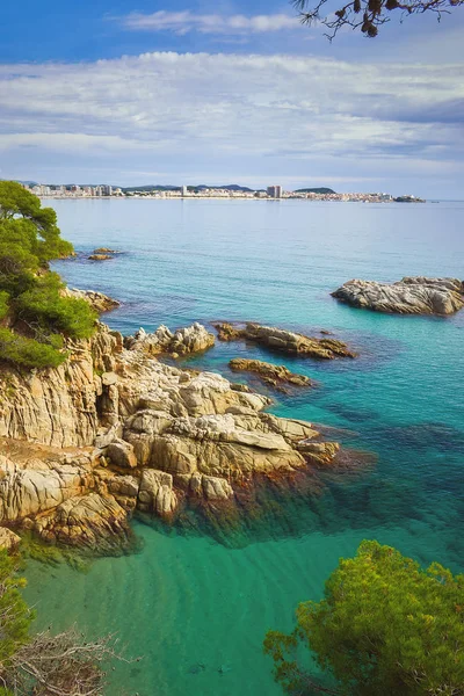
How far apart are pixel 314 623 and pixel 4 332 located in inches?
736

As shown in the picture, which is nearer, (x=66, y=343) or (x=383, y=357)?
(x=66, y=343)

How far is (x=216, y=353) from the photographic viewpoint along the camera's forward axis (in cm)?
4388

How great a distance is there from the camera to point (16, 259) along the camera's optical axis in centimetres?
2572

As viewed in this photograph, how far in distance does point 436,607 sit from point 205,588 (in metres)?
10.4

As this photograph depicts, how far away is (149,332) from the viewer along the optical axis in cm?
4872

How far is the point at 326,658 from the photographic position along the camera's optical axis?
36.7 feet

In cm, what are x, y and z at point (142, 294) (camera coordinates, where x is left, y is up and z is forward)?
(1203, 722, 6612)

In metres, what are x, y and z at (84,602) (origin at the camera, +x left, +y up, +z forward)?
(5.13, -8.83, 17.14)

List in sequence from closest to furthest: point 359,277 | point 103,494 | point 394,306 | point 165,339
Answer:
point 103,494, point 165,339, point 394,306, point 359,277

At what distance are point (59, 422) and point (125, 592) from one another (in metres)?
9.69

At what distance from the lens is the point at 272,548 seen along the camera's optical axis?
2033 centimetres

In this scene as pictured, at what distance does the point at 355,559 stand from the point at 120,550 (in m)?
11.1

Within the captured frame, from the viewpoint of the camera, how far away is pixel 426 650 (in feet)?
30.0

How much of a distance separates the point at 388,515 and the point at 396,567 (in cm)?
1154

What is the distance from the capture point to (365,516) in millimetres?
22328

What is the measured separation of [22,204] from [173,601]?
29.9 m

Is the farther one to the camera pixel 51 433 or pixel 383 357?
pixel 383 357

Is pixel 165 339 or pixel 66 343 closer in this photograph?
pixel 66 343

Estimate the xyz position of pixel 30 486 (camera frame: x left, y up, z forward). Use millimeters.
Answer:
(8425, -5803, 20688)

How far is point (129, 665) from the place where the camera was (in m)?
15.0

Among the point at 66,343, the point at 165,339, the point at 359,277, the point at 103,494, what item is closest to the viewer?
the point at 103,494

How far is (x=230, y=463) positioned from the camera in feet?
80.4
